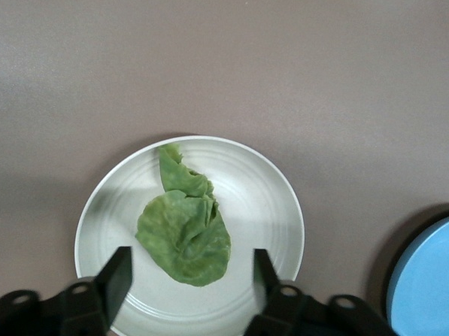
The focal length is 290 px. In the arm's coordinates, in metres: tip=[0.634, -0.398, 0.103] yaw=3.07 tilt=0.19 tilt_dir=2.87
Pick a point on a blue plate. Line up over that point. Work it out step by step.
Blue plate: at (417, 292)
Spot straight below the gripper: (180, 222)
Offset right in the image ≈ 0.258 m
Offset up in the image ≈ -0.110 m
Image right, in the arm's axes = (cos(yaw), sin(yaw)) = (cos(3.07), sin(3.07)) = (-0.997, 0.072)
Image up, in the arm's axes = (-sin(yaw), cos(yaw)) = (-0.072, -0.997)
Move = offset right × image right + offset up × image up = 0.258 × (-0.997, 0.072) + (-0.110) × (-0.072, -0.997) = (-0.249, 0.128) m
Target = tip + move = (0.634, -0.398) + (-0.249, 0.128) = (0.385, -0.270) m
Length of the move = √((-0.249)² + 0.128²) = 0.280 m
Lined up before the move (within 0.02 m)? 0.280 ≥ 0.02, so no
